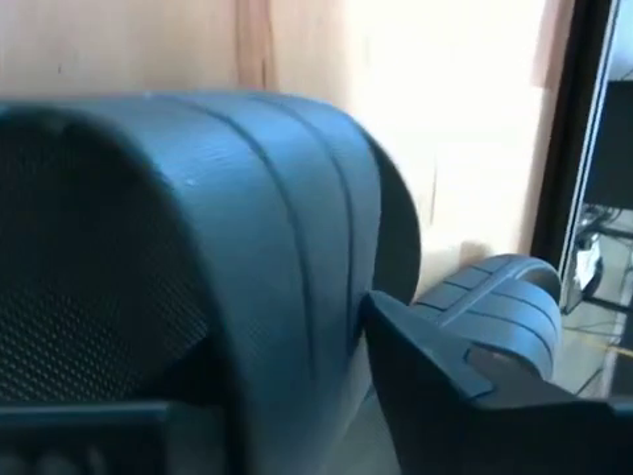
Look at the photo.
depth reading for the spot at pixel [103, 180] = 68 mm.
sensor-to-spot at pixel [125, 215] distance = 69 mm.
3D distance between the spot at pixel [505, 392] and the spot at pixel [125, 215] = 64 mm.
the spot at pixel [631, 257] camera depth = 2965 mm.
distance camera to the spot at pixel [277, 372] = 81 mm.
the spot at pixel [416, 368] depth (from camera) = 78 mm.
